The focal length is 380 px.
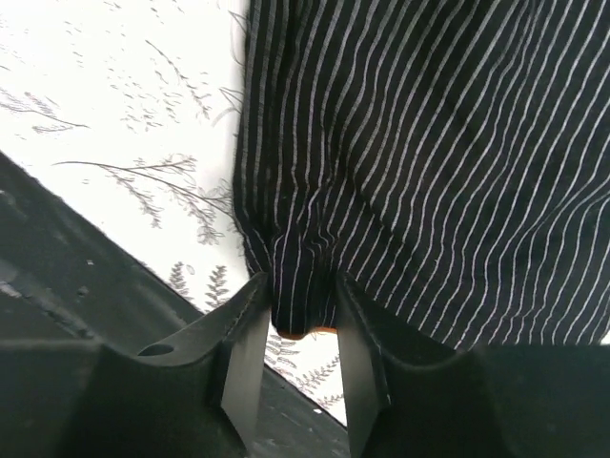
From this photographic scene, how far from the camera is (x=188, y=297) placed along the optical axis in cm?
18.0

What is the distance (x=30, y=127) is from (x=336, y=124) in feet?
0.41

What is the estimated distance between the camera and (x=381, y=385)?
0.07 m

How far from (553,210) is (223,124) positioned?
0.12m

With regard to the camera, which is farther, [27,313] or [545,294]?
[27,313]

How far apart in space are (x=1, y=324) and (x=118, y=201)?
4.44 inches

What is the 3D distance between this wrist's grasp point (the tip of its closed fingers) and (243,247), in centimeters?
3.2

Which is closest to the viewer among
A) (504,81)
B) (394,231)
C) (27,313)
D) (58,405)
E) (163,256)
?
(58,405)

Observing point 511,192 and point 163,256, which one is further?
point 163,256

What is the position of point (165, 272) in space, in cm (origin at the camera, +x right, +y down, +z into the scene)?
(-6.6, 1.8, 17.5)

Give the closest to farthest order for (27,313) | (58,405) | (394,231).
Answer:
(58,405) < (394,231) < (27,313)

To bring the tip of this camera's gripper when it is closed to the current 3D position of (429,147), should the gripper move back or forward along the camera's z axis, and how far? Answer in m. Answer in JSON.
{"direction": "back", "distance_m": 0.019}

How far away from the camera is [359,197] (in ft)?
0.46

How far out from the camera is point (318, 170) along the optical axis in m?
0.14

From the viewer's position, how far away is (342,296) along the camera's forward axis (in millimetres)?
131

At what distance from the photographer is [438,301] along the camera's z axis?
148 millimetres

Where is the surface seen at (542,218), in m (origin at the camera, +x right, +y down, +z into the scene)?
(0.085, -0.005, 0.133)

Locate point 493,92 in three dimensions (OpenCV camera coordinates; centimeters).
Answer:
(6.1, -4.6, 12.0)

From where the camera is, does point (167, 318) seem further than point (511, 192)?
Yes

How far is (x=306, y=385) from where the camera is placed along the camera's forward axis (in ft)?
0.65

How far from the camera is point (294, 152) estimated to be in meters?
0.14

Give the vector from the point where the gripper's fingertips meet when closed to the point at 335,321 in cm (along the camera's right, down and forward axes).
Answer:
(1.4, 1.8, 1.0)

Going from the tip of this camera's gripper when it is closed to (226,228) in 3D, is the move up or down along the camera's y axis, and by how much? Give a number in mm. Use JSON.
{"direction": "up", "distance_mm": 21}

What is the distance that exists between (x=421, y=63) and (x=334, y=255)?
7.5 cm

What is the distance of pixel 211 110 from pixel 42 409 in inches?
4.96

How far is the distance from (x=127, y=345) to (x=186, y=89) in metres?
0.14

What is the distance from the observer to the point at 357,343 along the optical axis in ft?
0.33
